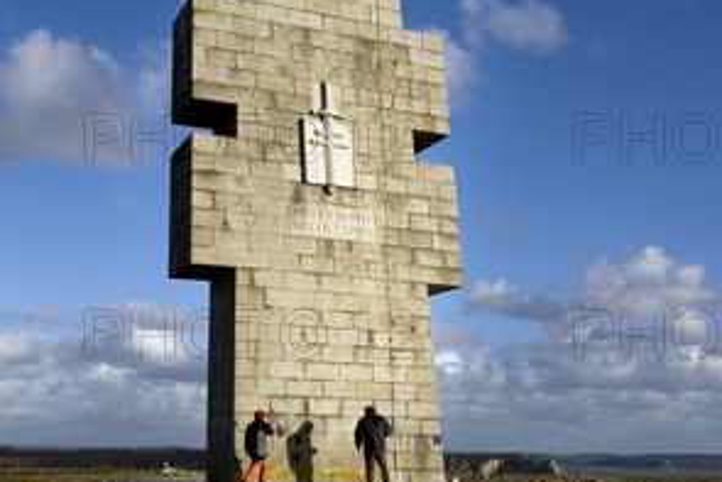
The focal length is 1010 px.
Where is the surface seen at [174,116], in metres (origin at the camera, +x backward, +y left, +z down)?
(-17.51, 3.27, -2.19)

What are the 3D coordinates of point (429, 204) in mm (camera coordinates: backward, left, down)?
(-18094, -1215, -667)

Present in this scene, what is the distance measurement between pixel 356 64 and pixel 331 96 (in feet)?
3.07

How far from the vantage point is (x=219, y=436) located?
53.6 feet

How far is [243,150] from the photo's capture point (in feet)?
54.6

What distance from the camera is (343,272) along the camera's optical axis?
1701 cm

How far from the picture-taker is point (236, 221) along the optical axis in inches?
643

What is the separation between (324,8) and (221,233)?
483 centimetres

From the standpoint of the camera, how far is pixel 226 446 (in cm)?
1593

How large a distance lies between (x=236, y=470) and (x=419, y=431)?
333 centimetres

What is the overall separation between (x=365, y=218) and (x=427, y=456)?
13.6 ft

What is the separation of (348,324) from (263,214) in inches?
91.6

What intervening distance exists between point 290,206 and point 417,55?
416 cm

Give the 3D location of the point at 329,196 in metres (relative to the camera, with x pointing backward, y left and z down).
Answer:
(-17.18, 0.55, -0.76)

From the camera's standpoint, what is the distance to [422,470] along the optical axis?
17.1 metres

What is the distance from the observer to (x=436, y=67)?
18885mm

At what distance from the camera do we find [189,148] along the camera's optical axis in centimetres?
1625

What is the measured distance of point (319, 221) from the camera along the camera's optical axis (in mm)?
17015
